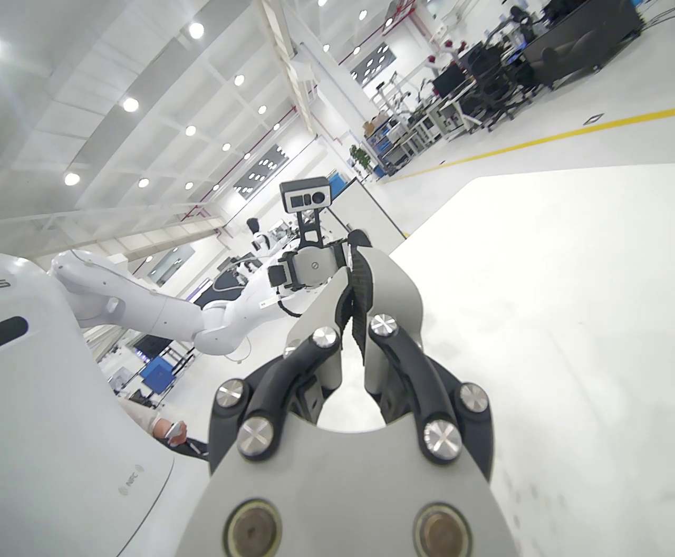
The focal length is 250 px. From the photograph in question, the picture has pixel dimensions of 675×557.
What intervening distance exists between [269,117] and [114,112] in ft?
12.426

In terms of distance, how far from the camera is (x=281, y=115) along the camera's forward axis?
246.66 inches

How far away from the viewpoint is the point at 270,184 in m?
6.268

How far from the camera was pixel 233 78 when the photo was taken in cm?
430.7

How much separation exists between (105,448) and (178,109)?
5214 mm

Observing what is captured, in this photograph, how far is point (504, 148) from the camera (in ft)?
8.956

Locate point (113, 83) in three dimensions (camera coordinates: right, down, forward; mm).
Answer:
(-2754, -2239, 2709)

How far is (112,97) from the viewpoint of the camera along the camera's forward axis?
2837 mm

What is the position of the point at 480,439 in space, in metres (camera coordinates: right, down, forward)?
(0.037, 0.045, 0.062)

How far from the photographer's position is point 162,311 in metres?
0.534

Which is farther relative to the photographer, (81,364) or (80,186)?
(80,186)

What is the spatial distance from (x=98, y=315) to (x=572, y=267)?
2.574ft

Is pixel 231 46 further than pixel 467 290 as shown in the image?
Yes

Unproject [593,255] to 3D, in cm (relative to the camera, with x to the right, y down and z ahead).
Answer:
(28.3, -1.3, 26.0)

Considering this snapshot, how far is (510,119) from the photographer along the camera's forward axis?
340.4 centimetres

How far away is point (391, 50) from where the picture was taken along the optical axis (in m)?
6.100

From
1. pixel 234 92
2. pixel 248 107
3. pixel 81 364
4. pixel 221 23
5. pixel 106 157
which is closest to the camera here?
pixel 81 364

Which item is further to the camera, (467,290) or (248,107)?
(248,107)

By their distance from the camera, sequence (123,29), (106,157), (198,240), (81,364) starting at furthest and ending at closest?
(198,240)
(106,157)
(123,29)
(81,364)

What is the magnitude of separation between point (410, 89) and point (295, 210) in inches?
297.31

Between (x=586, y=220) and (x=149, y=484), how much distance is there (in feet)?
2.190

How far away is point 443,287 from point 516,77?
15.761 ft

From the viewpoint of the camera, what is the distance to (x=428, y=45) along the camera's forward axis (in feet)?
19.442
